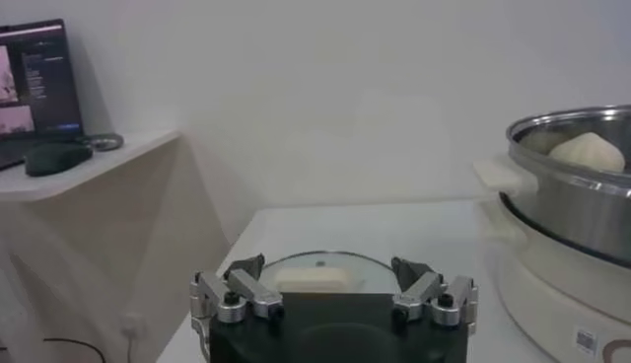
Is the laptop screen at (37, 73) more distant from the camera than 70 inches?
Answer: No.
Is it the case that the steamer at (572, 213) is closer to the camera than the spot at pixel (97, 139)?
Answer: Yes.
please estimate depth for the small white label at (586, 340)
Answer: About 0.295 meters.
